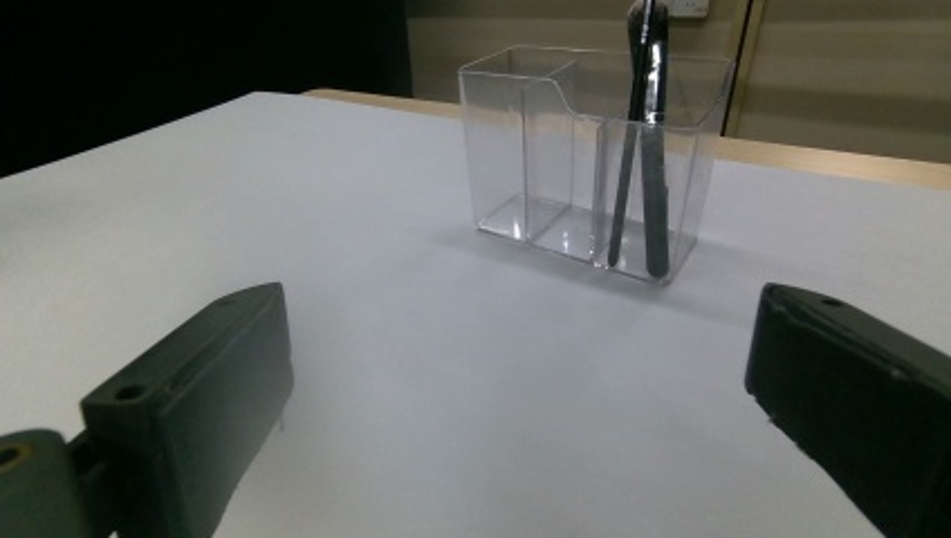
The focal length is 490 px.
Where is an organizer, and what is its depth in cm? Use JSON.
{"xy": [550, 128], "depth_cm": 24.2}
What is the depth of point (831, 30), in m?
1.129
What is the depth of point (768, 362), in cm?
8.5
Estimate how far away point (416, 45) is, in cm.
169.5
